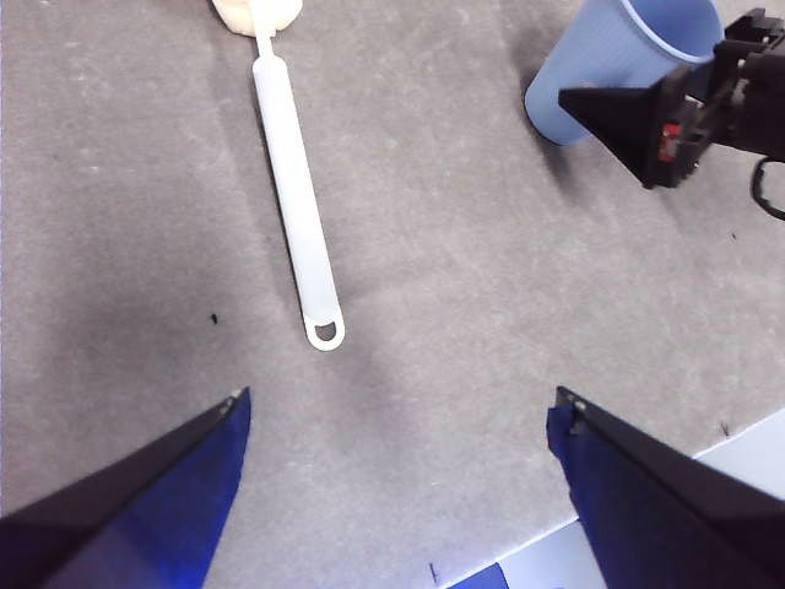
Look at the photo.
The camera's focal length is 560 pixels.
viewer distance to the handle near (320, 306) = 28.1 cm
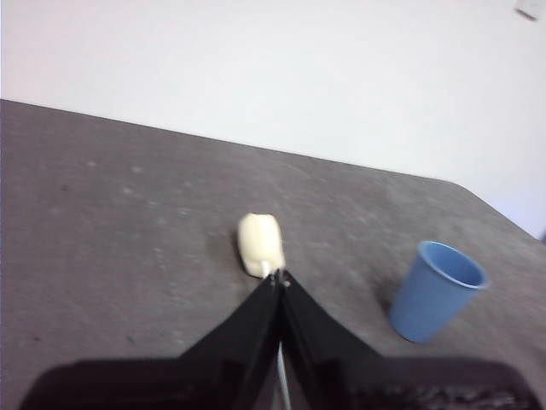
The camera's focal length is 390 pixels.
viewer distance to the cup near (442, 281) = 42.1 cm
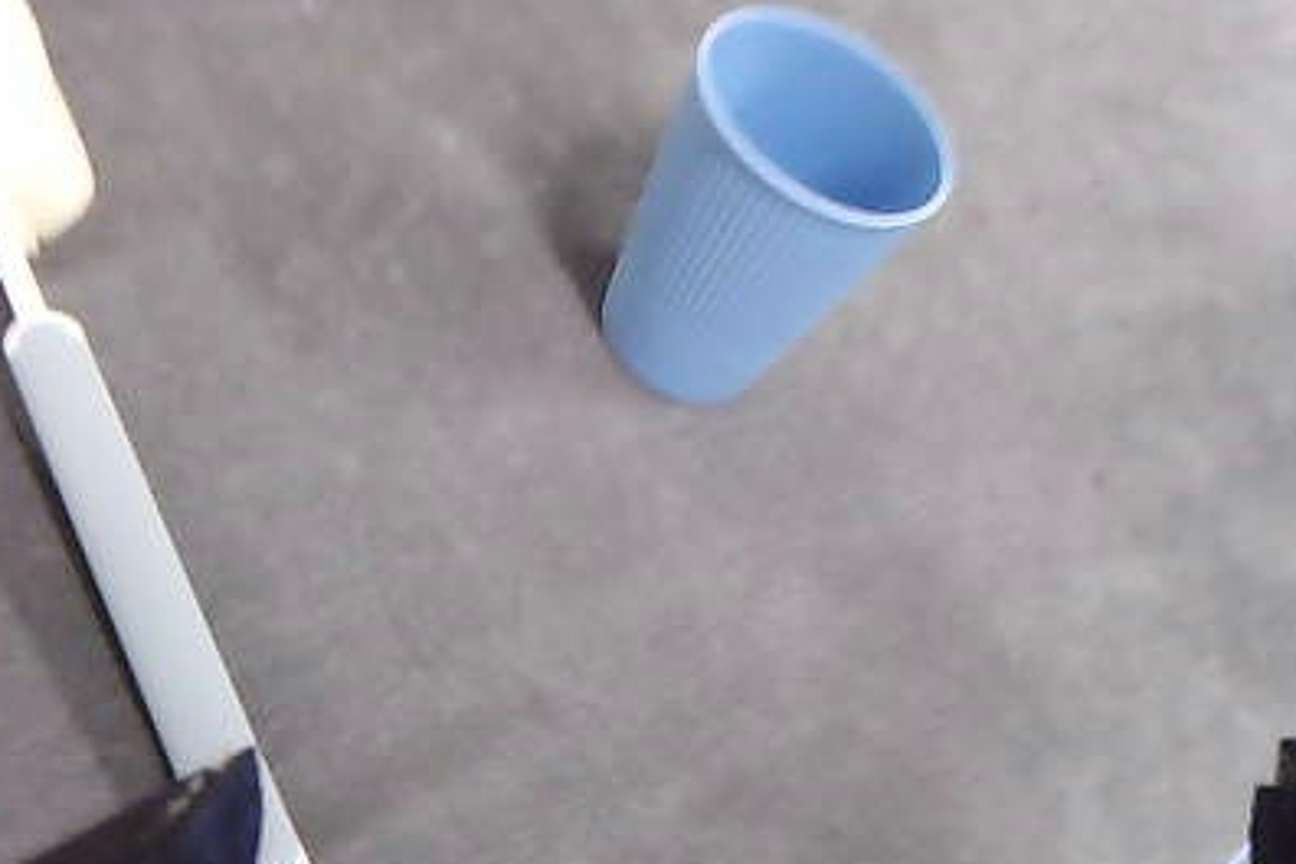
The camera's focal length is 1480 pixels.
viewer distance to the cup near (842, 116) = 45.6 cm
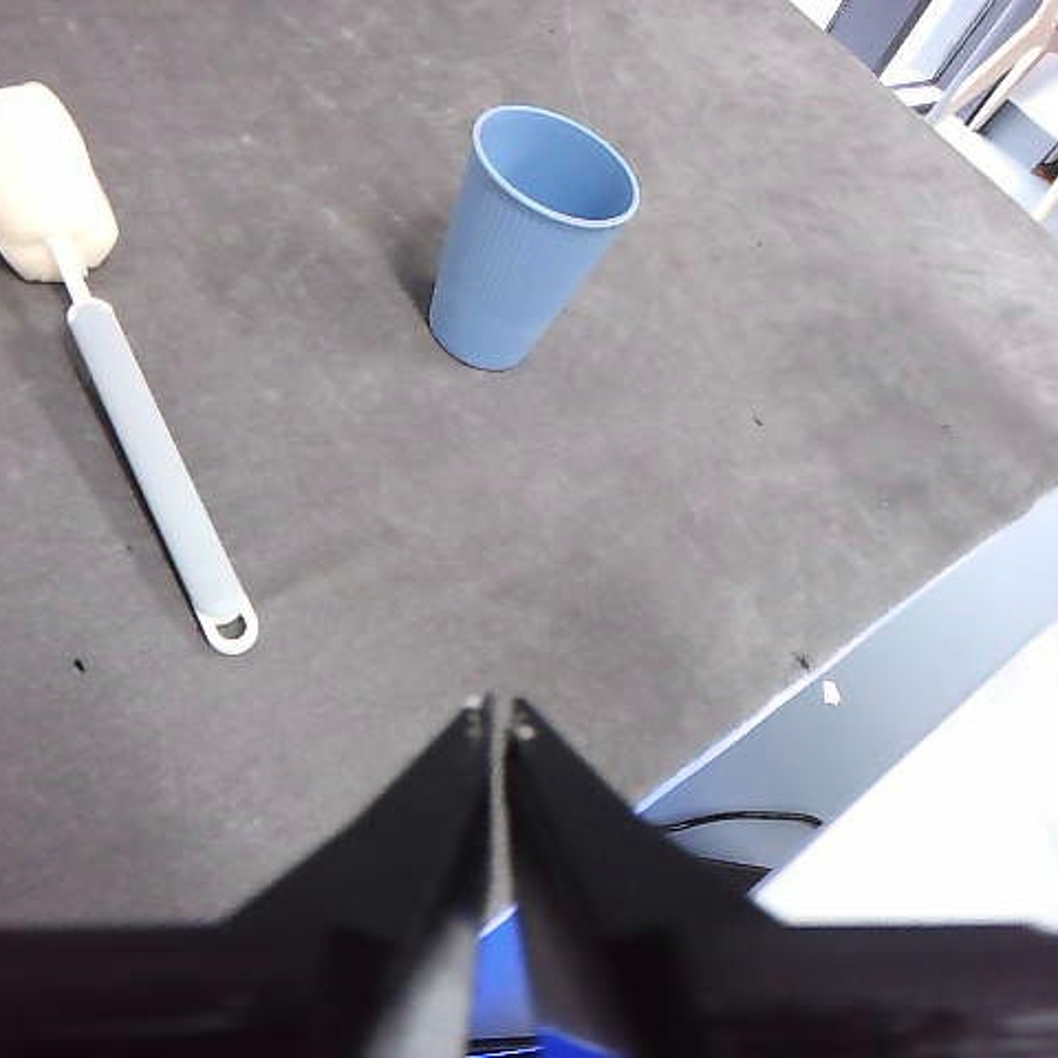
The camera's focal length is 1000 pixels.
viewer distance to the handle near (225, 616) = 37.1 cm
